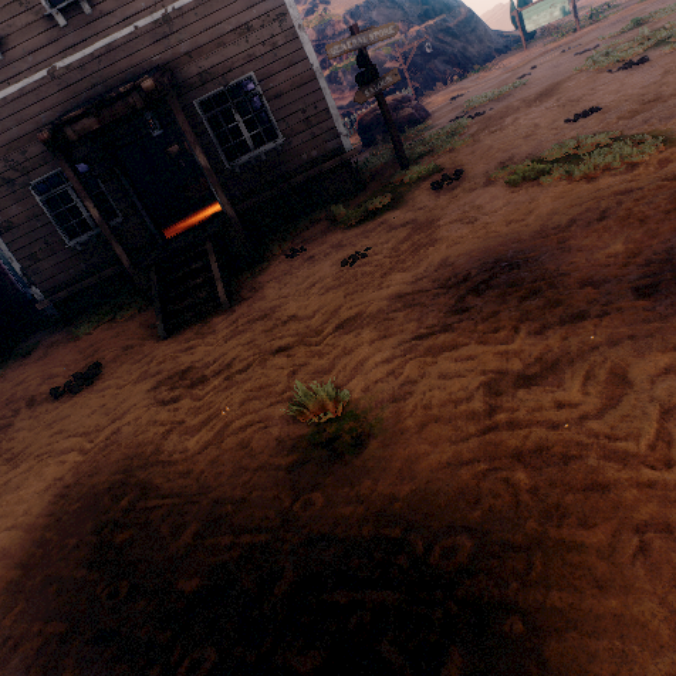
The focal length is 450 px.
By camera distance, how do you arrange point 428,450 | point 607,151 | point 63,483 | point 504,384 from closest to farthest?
point 428,450, point 504,384, point 63,483, point 607,151

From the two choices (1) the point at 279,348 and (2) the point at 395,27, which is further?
(2) the point at 395,27

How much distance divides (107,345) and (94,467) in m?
3.96

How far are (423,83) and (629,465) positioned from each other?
27.3 m

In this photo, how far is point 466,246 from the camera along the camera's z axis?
215 inches

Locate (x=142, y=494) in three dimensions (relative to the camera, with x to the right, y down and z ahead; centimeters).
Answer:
(-165, 131, 387)

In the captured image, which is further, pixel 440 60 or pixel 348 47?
pixel 440 60

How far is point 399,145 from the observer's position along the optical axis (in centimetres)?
1022

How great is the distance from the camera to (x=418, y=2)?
2932 centimetres

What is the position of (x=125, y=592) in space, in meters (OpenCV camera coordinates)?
(-1.37, 1.63, 3.01)

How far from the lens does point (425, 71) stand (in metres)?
25.2

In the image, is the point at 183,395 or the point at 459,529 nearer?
the point at 459,529

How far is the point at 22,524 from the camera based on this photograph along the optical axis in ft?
14.0

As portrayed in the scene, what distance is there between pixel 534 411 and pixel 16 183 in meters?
10.9

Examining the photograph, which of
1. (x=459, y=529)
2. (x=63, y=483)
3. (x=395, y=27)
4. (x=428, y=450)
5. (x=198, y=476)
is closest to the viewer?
(x=459, y=529)

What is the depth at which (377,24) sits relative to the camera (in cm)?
2815

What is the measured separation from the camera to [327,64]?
28.4 m

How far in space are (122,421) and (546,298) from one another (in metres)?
4.63

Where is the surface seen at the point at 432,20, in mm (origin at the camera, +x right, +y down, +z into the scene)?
(6181, -20907, 28551)

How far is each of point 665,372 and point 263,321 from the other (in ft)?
14.6

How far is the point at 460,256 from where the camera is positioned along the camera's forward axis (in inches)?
208

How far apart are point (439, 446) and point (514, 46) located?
117 ft

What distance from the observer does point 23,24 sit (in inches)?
317
